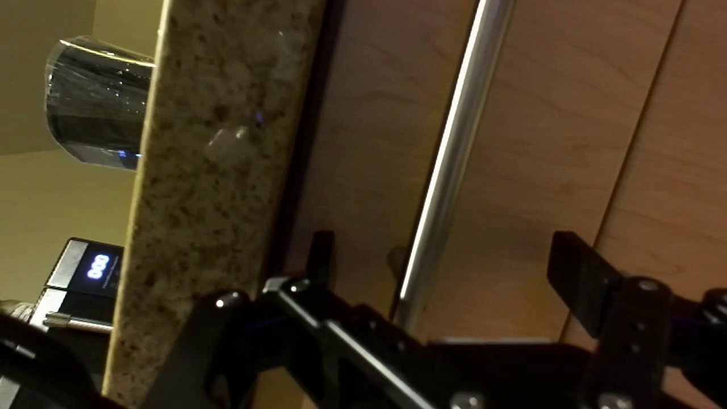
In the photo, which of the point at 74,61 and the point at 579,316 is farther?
the point at 74,61

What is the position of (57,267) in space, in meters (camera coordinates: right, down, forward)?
(-0.445, 0.089, 0.602)

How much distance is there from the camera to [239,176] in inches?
4.77

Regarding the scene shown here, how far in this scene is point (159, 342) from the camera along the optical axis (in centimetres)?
12.8

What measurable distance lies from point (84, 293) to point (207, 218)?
603 mm

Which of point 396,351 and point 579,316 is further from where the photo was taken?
point 579,316

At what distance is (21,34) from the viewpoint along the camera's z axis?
3.105 metres

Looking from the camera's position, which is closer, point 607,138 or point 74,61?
point 607,138

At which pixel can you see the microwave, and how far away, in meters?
(82, 298), 0.590 meters

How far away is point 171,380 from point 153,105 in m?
0.073

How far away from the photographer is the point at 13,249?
238.1 cm

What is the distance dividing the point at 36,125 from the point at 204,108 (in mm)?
4365

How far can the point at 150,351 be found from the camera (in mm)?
128

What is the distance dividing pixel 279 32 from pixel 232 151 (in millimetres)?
36

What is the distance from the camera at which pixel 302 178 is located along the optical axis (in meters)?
0.154

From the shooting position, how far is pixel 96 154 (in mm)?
533

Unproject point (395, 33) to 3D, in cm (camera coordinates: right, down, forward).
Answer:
(1.0, -6.1, 14.8)

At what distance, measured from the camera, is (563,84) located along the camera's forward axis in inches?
6.19
